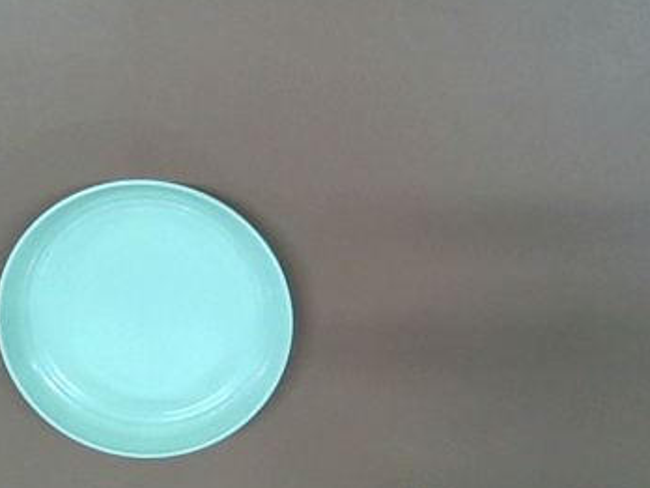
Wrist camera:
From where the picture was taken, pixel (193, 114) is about 468 mm away.
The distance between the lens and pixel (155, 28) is 452 mm.
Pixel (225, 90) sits 466 mm from the camera.
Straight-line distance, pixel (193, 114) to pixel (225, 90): 26 mm.
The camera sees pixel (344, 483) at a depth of 545 mm.
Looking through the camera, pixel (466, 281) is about 516 mm away.
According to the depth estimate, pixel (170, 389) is 506 mm from the camera.
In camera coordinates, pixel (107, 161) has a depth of 469 mm.
